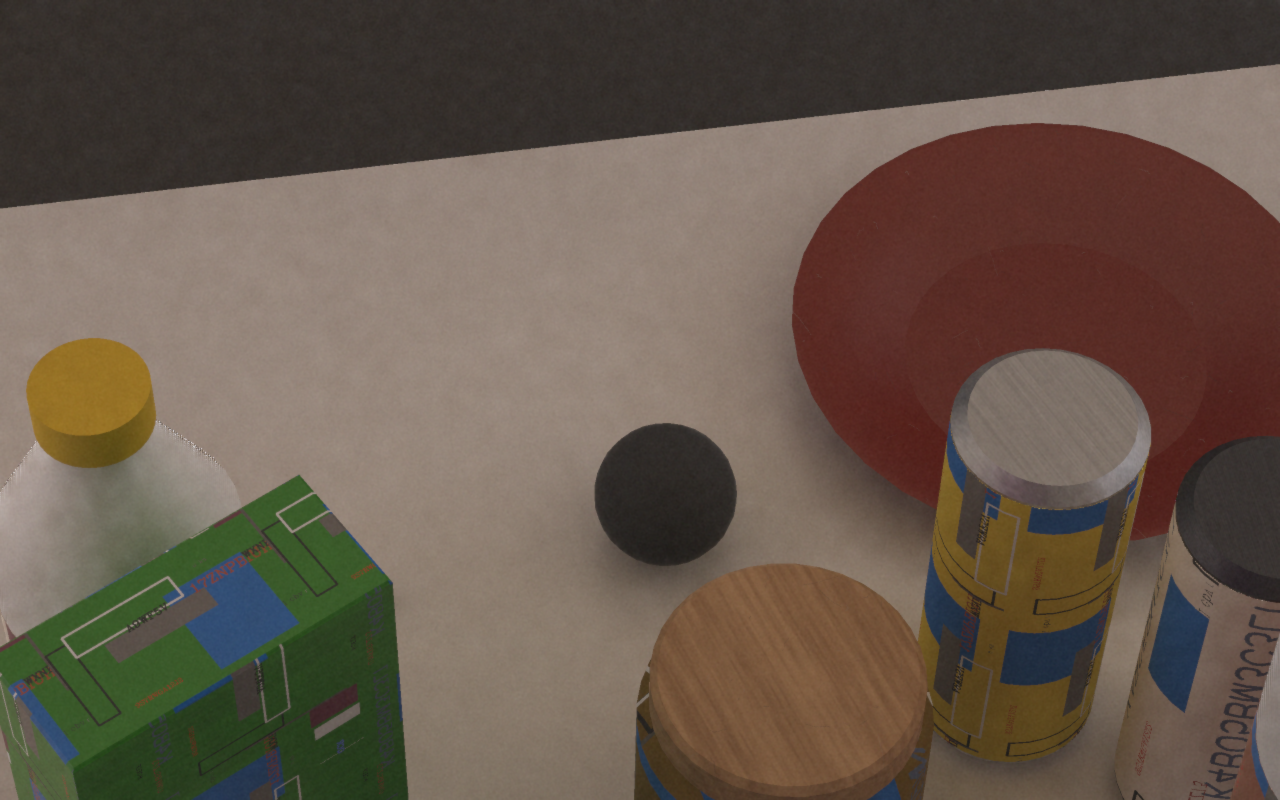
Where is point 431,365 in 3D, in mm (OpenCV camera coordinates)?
(-66, -11, 1068)

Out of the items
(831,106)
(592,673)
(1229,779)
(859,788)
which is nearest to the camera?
(859,788)

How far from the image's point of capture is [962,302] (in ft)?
3.550

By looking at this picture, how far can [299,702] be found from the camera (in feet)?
2.655

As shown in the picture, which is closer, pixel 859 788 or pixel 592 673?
pixel 859 788

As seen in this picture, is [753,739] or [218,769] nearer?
[218,769]

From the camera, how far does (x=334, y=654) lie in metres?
0.805

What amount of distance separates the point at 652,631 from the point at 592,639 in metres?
0.018

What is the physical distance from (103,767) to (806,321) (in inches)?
13.75

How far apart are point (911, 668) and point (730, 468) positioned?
0.137 metres

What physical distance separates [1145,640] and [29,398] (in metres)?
0.312

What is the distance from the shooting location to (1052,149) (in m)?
1.104

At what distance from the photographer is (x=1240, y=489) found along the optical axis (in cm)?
87.6

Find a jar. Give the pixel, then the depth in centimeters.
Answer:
[784,694], 88.2 centimeters

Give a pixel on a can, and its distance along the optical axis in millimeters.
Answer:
[1029, 550], 893 millimeters

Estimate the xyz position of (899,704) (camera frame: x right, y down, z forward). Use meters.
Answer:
(0.068, 0.079, 0.881)

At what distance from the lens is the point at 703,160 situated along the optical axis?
1123 mm

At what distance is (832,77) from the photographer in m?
1.646

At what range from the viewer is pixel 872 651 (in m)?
0.891
